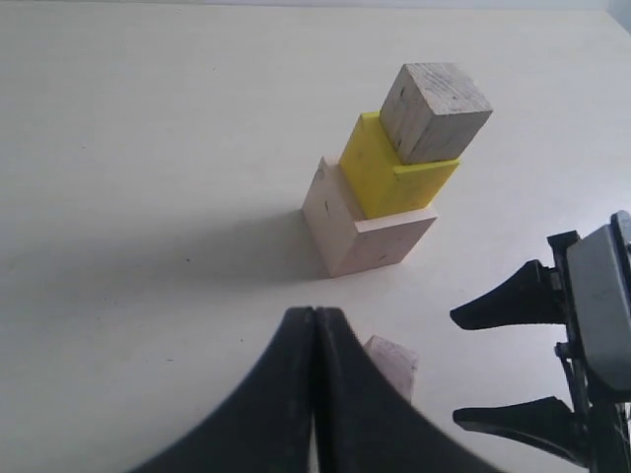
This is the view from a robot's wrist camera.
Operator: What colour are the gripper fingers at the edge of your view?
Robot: Black
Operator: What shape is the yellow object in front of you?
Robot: Cube-like, with flat faces
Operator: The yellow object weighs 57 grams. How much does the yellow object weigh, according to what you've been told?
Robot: The yellow object weighs 57 grams.
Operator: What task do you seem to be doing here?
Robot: I seem to be stacking blocks into a tower.
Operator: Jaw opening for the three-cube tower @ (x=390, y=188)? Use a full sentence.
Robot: From the image, the width of the three-cube tower @ (x=390, y=188) is estimated at 86 mm.
